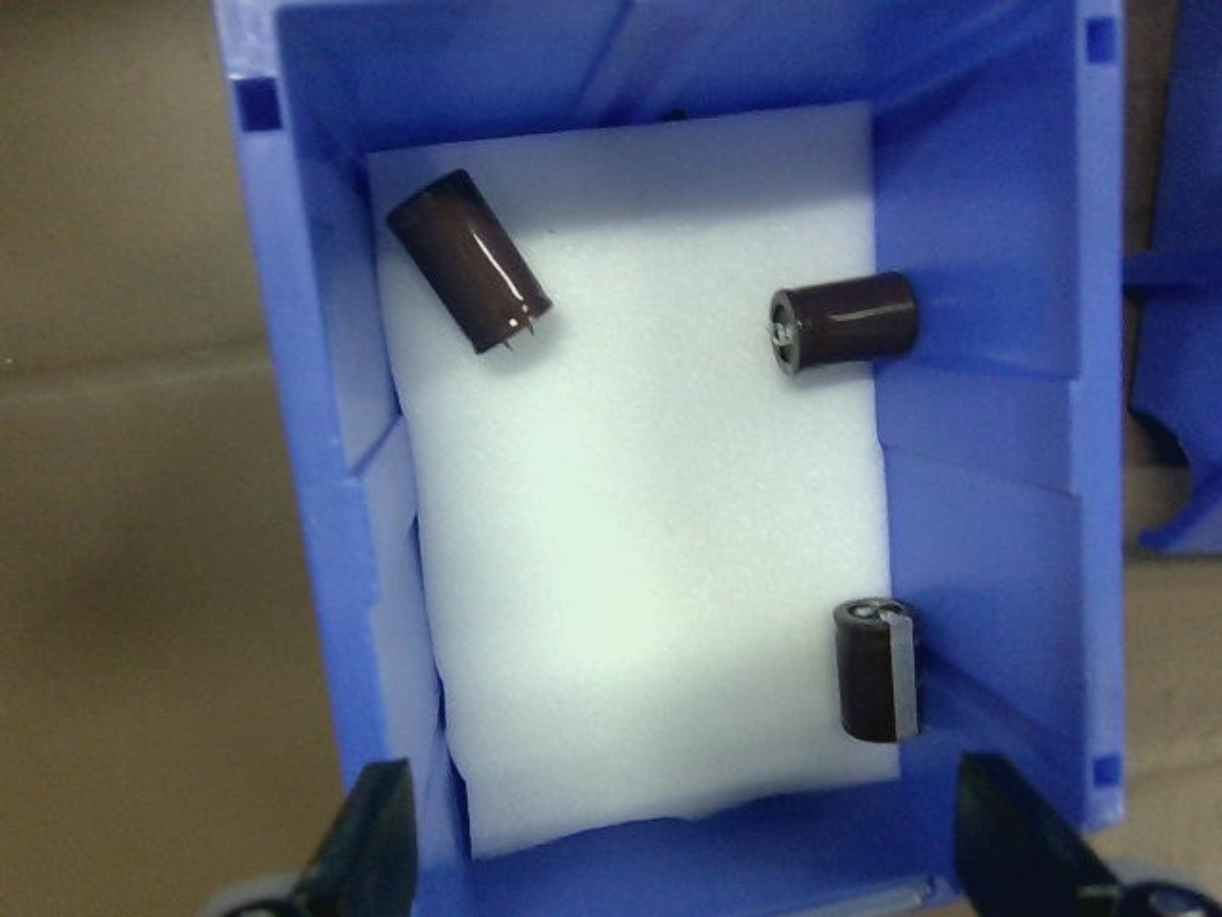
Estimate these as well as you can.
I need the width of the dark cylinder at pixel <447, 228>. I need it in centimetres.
Around 2.9 centimetres, I'd say.

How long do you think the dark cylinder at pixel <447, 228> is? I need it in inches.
It's 2.1 inches long.

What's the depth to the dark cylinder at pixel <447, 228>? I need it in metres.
Roughly 0.278 metres.

